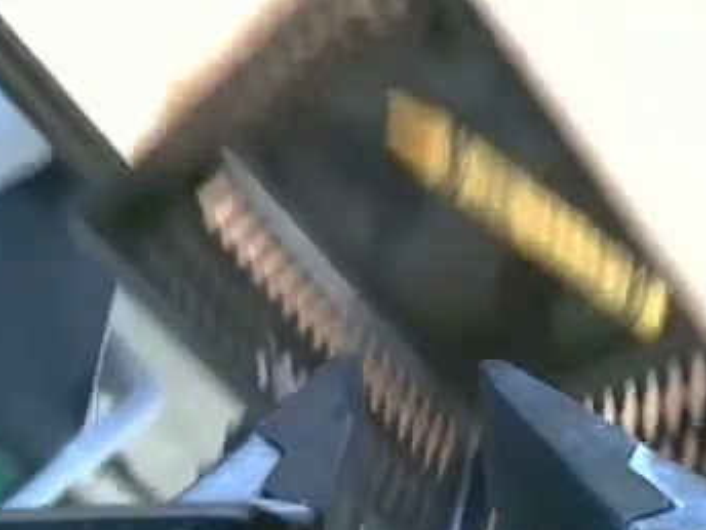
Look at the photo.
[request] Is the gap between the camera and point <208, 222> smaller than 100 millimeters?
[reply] no
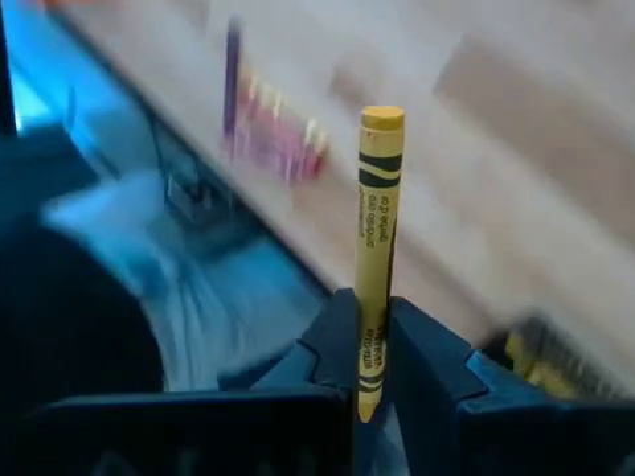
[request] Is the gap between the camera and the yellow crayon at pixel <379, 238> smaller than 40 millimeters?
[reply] no
